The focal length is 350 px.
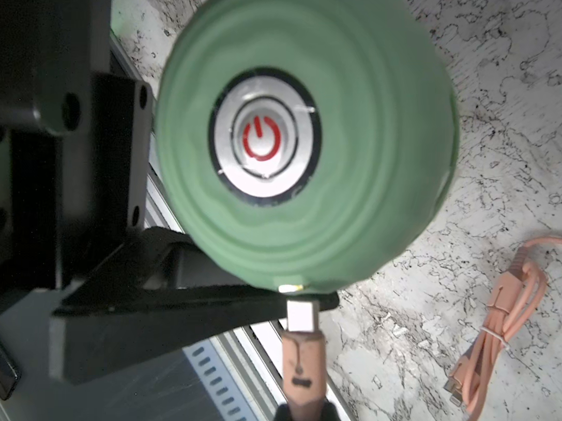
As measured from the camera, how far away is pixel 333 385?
28.8 centimetres

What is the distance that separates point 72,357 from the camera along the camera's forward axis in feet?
0.286

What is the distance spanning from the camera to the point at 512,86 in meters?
0.208

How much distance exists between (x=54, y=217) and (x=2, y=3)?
1.85 inches

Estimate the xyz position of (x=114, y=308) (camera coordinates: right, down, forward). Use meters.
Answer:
(-0.042, 0.023, 0.090)

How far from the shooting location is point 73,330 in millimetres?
85

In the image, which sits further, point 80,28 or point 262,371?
point 262,371

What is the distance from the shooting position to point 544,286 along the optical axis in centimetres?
21.2

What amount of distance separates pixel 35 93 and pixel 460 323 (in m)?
0.260

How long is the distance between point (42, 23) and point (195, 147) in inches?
1.40

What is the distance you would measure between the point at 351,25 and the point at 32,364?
57.8 cm

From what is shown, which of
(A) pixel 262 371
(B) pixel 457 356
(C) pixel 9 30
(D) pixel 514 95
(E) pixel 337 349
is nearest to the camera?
(C) pixel 9 30

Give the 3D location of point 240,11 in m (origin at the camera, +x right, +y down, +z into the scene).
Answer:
(-0.009, -0.042, 0.082)

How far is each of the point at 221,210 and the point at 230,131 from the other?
0.018 m

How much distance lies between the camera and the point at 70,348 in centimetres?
8.6

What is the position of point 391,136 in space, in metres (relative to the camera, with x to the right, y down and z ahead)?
(0.024, -0.015, 0.074)

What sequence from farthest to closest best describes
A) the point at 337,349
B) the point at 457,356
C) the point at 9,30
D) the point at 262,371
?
the point at 262,371
the point at 337,349
the point at 457,356
the point at 9,30

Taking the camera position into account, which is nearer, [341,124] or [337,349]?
[341,124]

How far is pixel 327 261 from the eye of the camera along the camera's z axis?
83 millimetres

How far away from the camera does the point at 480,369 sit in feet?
0.755

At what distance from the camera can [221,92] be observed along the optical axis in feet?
0.279
